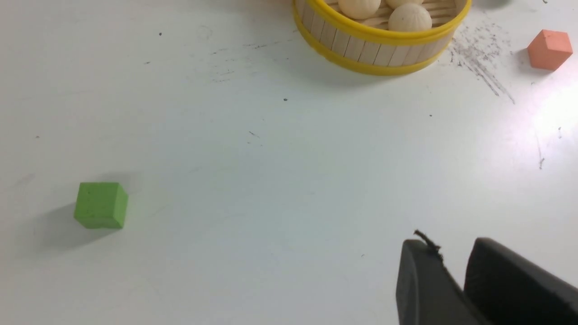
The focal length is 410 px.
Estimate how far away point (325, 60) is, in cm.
52.0
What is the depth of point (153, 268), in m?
0.386
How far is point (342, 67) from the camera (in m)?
0.518
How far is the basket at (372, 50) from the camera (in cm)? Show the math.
Physical span ≈ 18.1 cm
Opposite edges: (304, 37), (451, 37)
Span in pixels = 451 - 304 = 147 px
Distance from the camera = focal length × physical span / span in pixels = 410 × 18.1 / 147 = 50.5 cm
